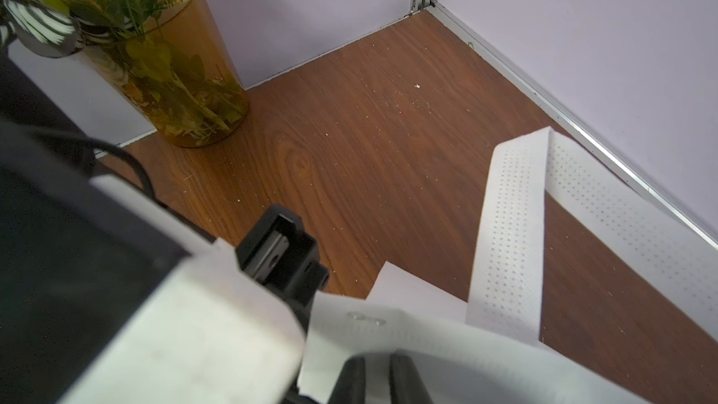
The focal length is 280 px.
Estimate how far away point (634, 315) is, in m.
0.320
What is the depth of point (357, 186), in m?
0.411
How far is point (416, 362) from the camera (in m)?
0.093
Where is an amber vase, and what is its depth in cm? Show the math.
Position in the image: (171, 70)
Opposite edges: (133, 104), (226, 53)
Apparent size = sqrt((226 - 133)^2 + (104 - 53)^2) = 106 px
True size: about 14.0 cm
Distance = focal length * true size / apparent size = 280 * 14.0 / 106 = 37.0 cm
